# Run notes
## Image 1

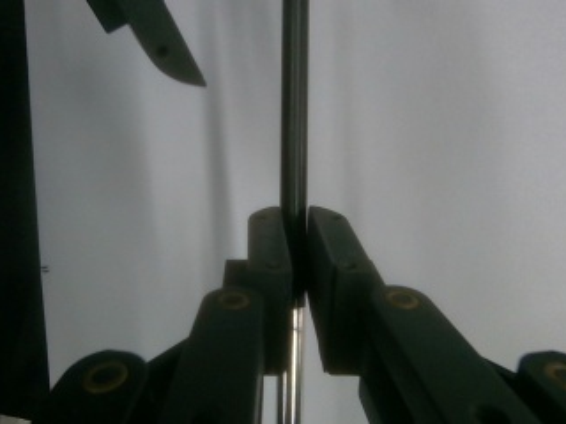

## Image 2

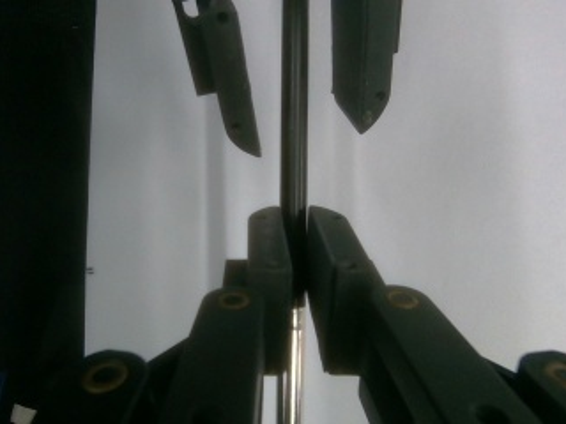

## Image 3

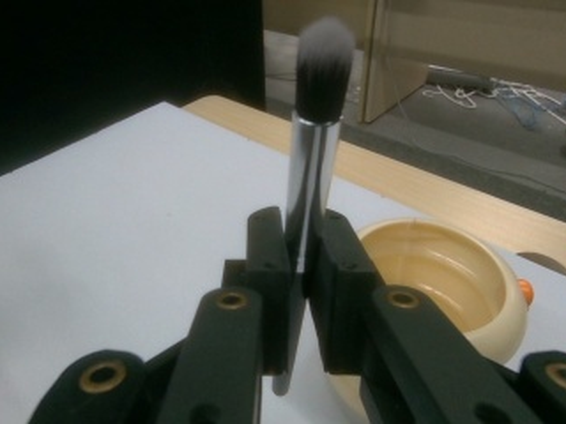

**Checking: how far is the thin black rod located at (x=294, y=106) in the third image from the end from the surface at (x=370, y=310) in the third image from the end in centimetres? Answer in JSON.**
{"result_cm": 5.1}

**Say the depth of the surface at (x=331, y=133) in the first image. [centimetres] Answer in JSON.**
{"result_cm": 18.3}

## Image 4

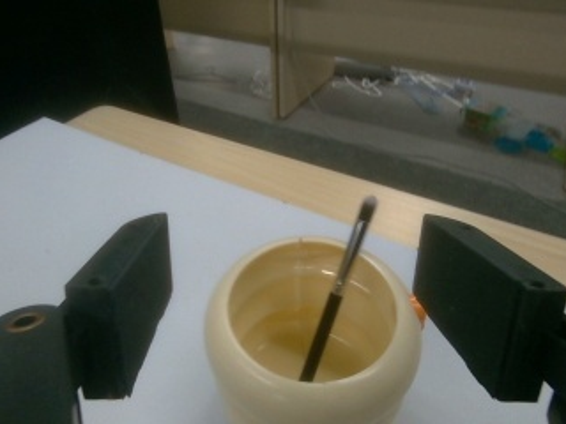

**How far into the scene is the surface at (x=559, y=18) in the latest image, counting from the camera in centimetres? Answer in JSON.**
{"result_cm": 118.3}

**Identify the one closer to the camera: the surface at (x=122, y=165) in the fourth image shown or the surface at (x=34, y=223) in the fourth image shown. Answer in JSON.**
{"result": "surface at (x=34, y=223) in the fourth image shown"}

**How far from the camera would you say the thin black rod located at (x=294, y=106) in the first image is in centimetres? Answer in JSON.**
{"result_cm": 9.4}

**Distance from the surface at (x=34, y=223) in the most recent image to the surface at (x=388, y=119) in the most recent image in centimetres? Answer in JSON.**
{"result_cm": 170.8}

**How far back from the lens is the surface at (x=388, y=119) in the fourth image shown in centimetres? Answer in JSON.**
{"result_cm": 184.1}

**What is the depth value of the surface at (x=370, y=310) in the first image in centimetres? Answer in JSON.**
{"result_cm": 6.8}

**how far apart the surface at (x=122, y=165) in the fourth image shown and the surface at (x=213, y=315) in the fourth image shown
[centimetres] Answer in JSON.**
{"result_cm": 31.6}

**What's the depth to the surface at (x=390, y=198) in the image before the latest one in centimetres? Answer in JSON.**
{"result_cm": 44.4}

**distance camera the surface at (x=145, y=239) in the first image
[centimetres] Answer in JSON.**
{"result_cm": 16.7}

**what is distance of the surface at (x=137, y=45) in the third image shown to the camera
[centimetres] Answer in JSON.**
{"result_cm": 96.5}

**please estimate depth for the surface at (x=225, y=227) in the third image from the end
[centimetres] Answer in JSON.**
{"result_cm": 17.1}

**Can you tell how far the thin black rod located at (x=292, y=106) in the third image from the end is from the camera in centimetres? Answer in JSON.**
{"result_cm": 9.4}

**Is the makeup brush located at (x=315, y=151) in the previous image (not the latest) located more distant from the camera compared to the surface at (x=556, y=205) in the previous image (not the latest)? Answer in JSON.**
{"result": false}

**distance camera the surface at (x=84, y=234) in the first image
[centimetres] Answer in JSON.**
{"result_cm": 16.2}

